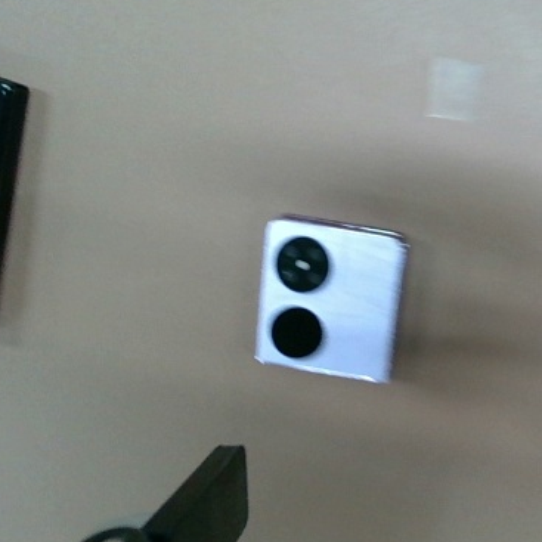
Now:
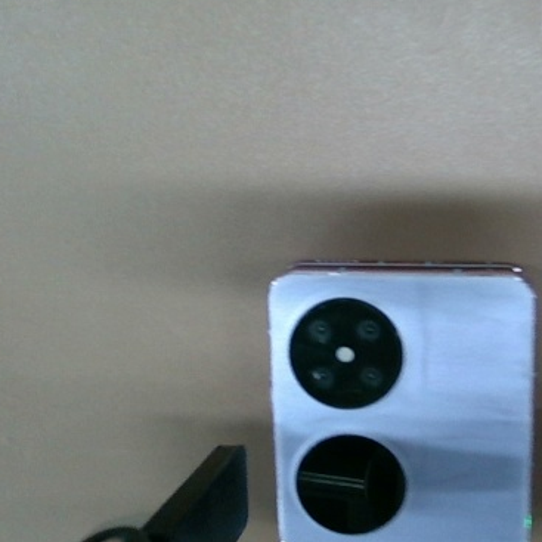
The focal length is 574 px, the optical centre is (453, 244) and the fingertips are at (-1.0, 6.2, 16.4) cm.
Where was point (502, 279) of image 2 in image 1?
[385, 239]
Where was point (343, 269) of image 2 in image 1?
[308, 221]
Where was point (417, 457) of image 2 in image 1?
[332, 322]
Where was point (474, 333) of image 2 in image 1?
[368, 264]
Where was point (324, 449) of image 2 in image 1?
[285, 313]
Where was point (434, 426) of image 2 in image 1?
[342, 308]
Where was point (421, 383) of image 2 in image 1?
[338, 285]
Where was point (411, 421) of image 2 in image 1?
[331, 304]
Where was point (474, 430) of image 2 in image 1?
[362, 313]
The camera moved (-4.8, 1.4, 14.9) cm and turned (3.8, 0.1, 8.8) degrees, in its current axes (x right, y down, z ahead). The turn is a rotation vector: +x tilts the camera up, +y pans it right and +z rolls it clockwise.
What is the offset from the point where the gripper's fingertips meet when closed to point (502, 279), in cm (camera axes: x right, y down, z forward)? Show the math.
In image 1: (385, 239)
Lens distortion: small
Without the rotation = (385, 239) rotated by (-3.8, -0.1, -8.8) degrees = (387, 288)
Parallax in x = 387 - 502 = -115 px
Pixels from centre = 387 - 453 = -66 px
Depth = (focal length * move right - pixels from centre * move ahead) / parallax = (574 * (-4.8) - (-66) * 14.9) / (-115) = (-2755.2 - (-983.4)) / (-115) = -1771.8 / (-115) = 15.4 cm
Right of the camera = (x - centre x) * depth / focal length = (502 - 453) * 15.4 / 574 = 1.3 cm
Down from the camera = (y - centre y) * depth / focal length = (279 - 244) * 15.4 / 574 = 0.9 cm
Offset = (right, down, depth) - fingertips = (1.3, 0.9, 15.4) - (-1.0, 6.2, 16.4) = (2.3, -5.3, -1.0) cm
Would closing now pinch that exact spot? no
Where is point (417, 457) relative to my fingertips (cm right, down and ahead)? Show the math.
In image 1: (332, 322)
Lens distortion: small
Without the rotation = (332, 322) rotated by (-3.8, -0.1, -8.8) degrees = (346, 379)
Parallax in y = 379 - 457 = -78 px
Pixels from centre = 379 - 244 = 135 px
Depth = (focal length * move down - pixels from centre * move ahead) / parallax = (574 * 1.4 - 135 * 14.9) / (-78) = (803.6 - 2011.5) / (-78) = -1207.9 / (-78) = 15.5 cm
Right of the camera = (x - centre x) * depth / focal length = (417 - 453) * 15.5 / 574 = -1.0 cm
Down from the camera = (y - centre y) * depth / focal length = (457 - 244) * 15.5 / 574 = 5.8 cm
Offset = (right, down, depth) - fingertips = (-1.0, 5.8, 15.5) - (-1.0, 6.2, 16.4) = (0.0, -0.4, -0.9) cm
Would closing now pinch that exact spot? yes
